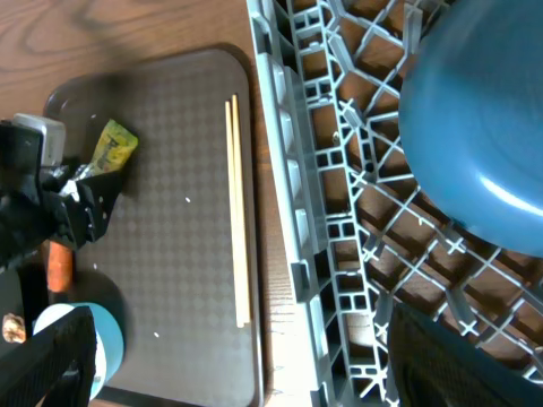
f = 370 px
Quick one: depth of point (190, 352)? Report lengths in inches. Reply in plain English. Somewhere near 16.4 inches.
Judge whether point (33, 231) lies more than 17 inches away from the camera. no
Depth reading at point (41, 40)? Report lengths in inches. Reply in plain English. I'd say 19.1 inches.
